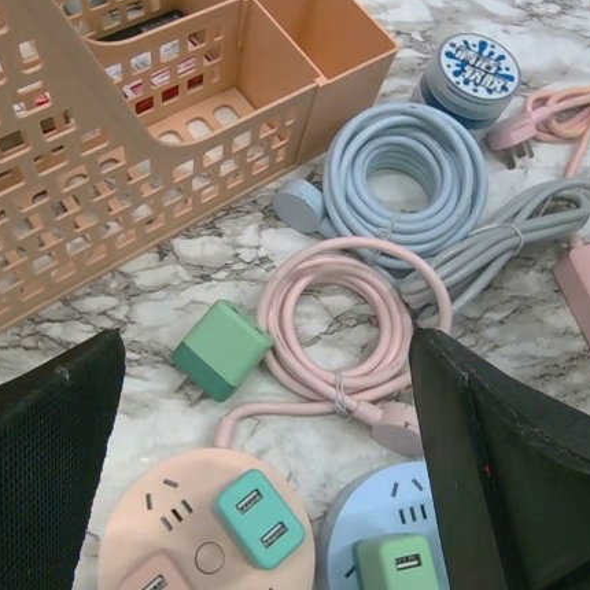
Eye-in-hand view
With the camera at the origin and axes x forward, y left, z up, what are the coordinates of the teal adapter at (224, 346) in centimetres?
(33.5, 4.1, -4.4)
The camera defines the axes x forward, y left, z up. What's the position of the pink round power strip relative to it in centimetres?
(29.9, 5.9, -12.8)
